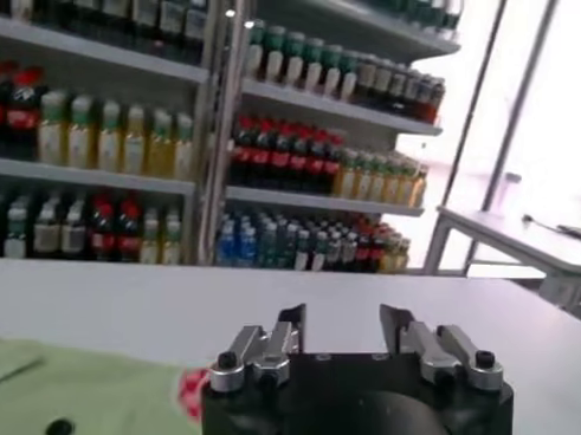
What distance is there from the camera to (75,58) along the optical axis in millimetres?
1377

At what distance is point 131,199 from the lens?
142.2cm

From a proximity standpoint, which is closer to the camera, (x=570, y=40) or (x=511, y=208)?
(x=511, y=208)

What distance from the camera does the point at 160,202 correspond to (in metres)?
1.48

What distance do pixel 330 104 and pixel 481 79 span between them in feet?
2.03

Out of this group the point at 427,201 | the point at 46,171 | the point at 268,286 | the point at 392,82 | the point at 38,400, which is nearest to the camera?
the point at 38,400

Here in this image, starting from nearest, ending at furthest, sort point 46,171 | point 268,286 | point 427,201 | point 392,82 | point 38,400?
1. point 38,400
2. point 268,286
3. point 46,171
4. point 392,82
5. point 427,201

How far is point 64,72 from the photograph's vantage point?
138.1 cm

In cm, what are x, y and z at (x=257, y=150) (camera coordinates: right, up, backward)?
(-11.2, 23.1, -137.1)

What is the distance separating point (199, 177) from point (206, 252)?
0.24m

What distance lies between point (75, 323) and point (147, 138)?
97.3 centimetres

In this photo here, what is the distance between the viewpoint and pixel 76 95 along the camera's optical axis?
4.187 ft

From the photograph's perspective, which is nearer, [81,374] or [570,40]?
[81,374]

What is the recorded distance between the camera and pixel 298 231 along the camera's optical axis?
1.54 m

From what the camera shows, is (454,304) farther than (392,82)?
No

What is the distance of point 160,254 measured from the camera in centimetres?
134.8

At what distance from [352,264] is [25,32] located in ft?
4.24

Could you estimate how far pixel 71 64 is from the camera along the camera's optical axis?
1.38 metres

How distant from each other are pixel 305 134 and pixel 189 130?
1.389ft

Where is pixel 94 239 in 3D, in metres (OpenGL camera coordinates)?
(-0.608, -0.069, -1.256)

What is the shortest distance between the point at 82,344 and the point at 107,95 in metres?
1.30

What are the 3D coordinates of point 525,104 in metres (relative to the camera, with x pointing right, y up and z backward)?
(1.561, 0.749, -2.472)

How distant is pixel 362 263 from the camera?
5.407 ft
